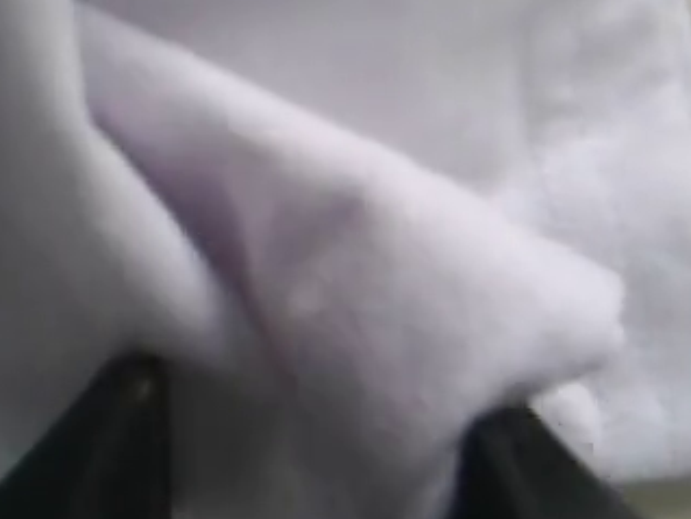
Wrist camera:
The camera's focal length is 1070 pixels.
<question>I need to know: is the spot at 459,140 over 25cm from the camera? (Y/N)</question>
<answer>N</answer>
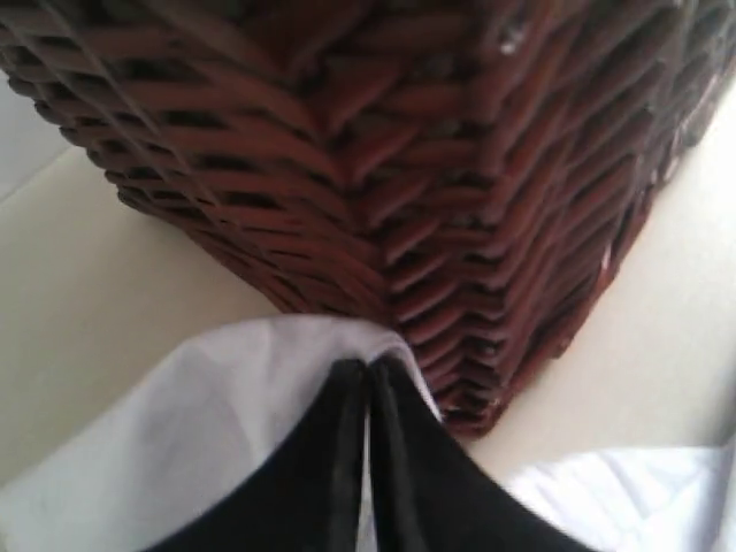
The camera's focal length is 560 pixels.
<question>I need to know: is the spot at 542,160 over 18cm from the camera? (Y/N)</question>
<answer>N</answer>
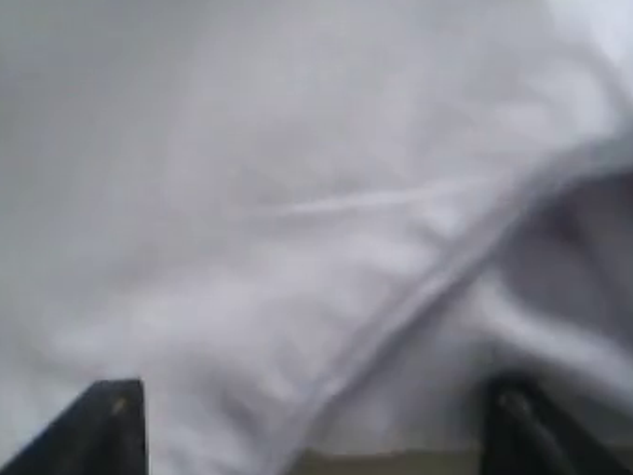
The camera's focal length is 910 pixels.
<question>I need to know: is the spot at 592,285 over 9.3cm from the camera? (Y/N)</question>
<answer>Y</answer>
